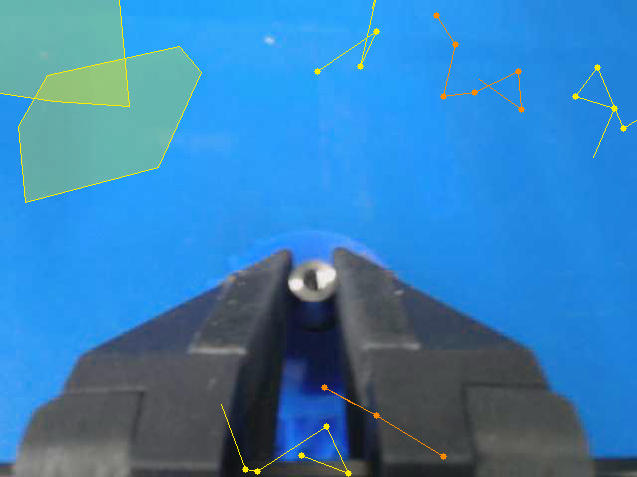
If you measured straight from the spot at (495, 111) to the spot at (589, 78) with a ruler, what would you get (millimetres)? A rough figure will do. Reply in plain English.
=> A string stretched from the spot at (495, 111) to the spot at (589, 78) would measure 55 millimetres.
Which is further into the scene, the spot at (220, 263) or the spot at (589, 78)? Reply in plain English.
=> Comparing the spot at (220, 263) with the spot at (589, 78), the object at greater depth is the spot at (589, 78).
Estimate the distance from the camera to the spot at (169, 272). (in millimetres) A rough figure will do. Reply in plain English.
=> The estimated depth of the spot at (169, 272) from the camera is 217 millimetres.
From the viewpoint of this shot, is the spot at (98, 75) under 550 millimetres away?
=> yes
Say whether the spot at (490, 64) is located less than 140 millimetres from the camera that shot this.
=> no
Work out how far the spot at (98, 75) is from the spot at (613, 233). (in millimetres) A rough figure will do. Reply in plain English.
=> Between the spot at (98, 75) and the spot at (613, 233), the distance is 209 millimetres.
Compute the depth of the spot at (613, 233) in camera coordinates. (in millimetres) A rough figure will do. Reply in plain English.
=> The spot at (613, 233) has a depth from the camera of 251 millimetres.
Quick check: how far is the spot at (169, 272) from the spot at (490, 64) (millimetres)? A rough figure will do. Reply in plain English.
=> The Euclidean distance from the spot at (169, 272) to the spot at (490, 64) measures 168 millimetres.
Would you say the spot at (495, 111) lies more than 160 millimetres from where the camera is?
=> yes
